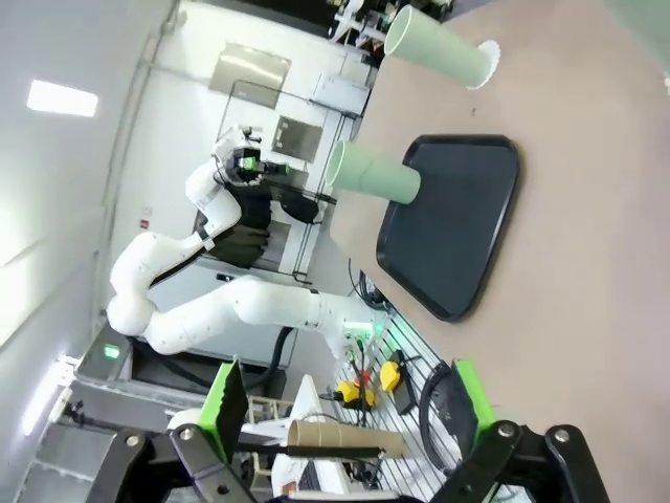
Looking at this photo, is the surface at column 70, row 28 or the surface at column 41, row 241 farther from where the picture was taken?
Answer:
the surface at column 41, row 241
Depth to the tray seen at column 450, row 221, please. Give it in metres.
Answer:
~0.55 m
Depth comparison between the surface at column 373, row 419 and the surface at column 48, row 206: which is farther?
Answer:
the surface at column 48, row 206
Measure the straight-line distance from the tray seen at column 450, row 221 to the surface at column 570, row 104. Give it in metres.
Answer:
~0.25 m
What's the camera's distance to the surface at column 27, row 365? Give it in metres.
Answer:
~2.43 m
